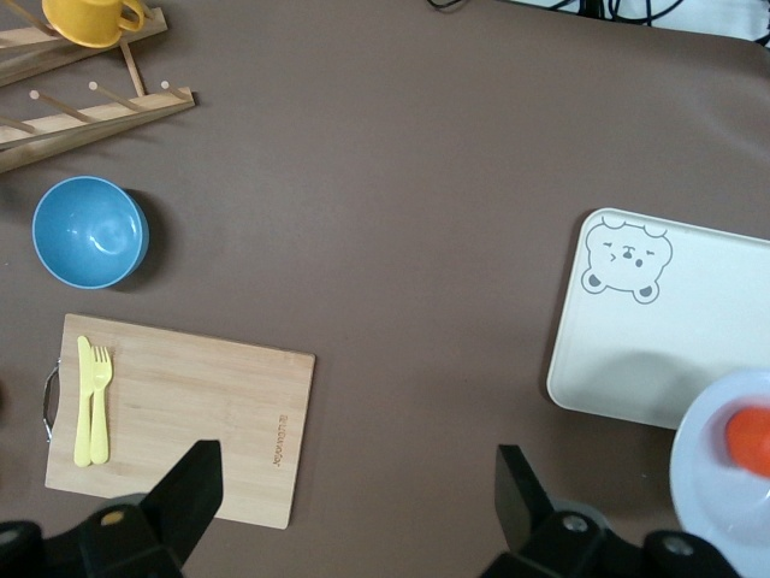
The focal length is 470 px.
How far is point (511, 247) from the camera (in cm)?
60.9
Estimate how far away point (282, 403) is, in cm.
60.9
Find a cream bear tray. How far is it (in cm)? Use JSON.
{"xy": [667, 312], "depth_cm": 60.9}
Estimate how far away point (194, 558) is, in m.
0.634
